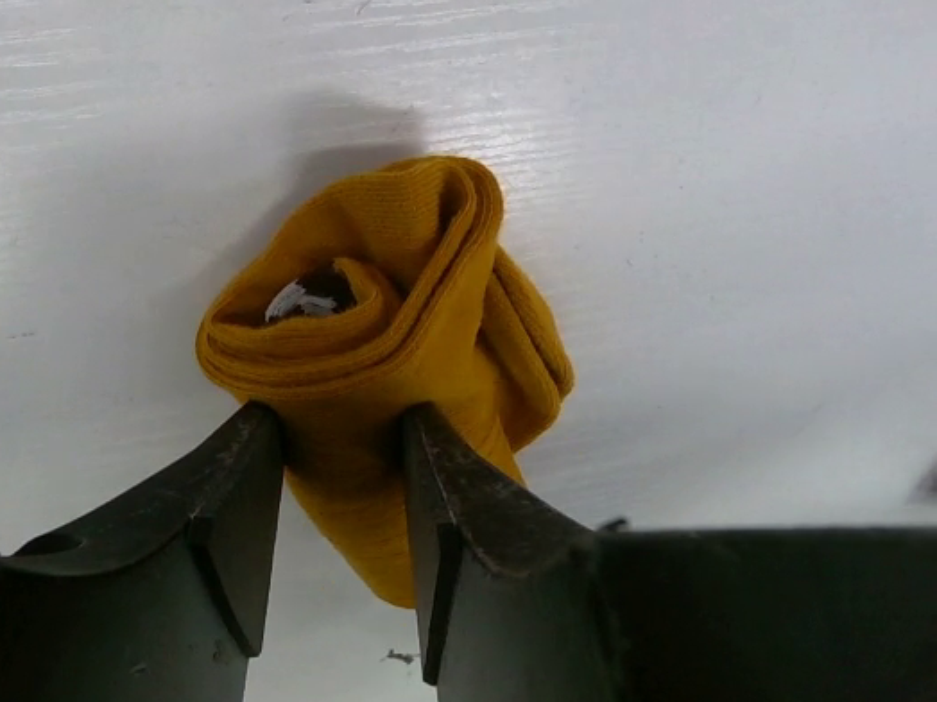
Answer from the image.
how much distance between gripper fingers and the mustard-yellow sock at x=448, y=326
No need to be exact. Answer: 3 cm
